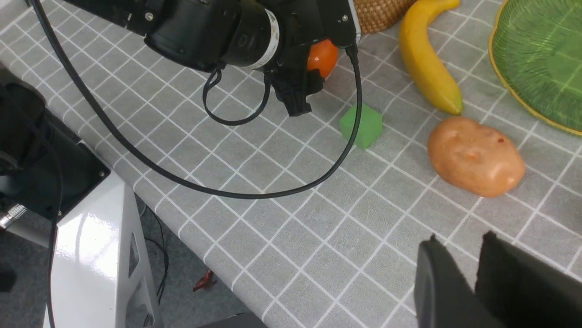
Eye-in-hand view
Input: I'd like to know which is nearer the camera: pixel (455, 112) or pixel (269, 16).
Output: Pixel (269, 16).
Input: What's the distance from my viewpoint to pixel (253, 206) in cm?
Output: 48.2 cm.
Input: What is the distance between the camera and pixel (102, 234) in cm?
Output: 52.6 cm.
